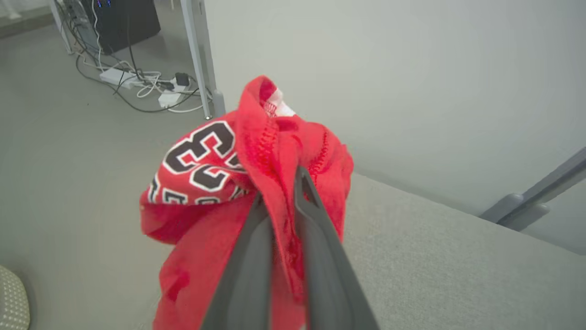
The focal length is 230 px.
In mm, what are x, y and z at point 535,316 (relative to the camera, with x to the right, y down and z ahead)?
(293, 195, 248)

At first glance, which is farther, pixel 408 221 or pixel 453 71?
pixel 453 71

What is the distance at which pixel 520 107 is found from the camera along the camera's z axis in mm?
410

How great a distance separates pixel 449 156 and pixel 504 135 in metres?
0.11

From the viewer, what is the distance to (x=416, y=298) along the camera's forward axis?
258 millimetres

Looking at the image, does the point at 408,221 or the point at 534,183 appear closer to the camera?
the point at 408,221

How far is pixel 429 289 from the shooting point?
262 mm

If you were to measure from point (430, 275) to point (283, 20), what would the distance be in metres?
0.54

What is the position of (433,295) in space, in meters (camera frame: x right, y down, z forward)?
(0.166, 0.165, 0.259)

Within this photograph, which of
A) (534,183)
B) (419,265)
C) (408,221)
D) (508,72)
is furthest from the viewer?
(534,183)

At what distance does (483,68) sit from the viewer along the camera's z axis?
39.9 centimetres

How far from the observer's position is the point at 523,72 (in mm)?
379

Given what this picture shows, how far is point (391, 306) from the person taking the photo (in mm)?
253

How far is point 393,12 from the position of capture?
41.4 centimetres

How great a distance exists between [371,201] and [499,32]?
0.36 m

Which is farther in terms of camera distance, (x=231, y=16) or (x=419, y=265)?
(x=231, y=16)

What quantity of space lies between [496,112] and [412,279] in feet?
1.25

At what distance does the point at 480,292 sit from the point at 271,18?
2.010ft

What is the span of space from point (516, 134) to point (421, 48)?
259 mm

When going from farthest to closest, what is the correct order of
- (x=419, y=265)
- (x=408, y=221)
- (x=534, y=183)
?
(x=534, y=183) > (x=408, y=221) > (x=419, y=265)

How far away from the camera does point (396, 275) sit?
0.28 m

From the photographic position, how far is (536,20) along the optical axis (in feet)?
1.15

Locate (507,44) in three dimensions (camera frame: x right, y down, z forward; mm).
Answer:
(362, -188, 364)
